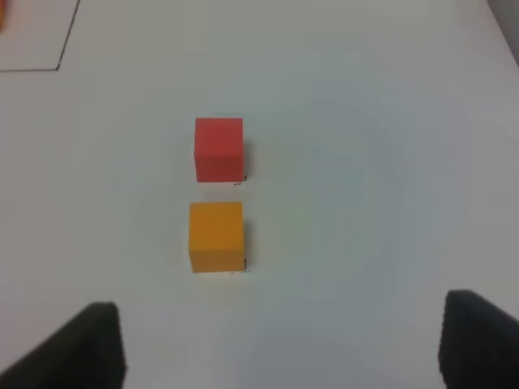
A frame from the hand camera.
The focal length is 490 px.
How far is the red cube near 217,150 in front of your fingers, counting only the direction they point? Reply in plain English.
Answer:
The red cube near 217,150: 29.5 cm.
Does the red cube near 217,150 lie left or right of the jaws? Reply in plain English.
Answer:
Easy: left.
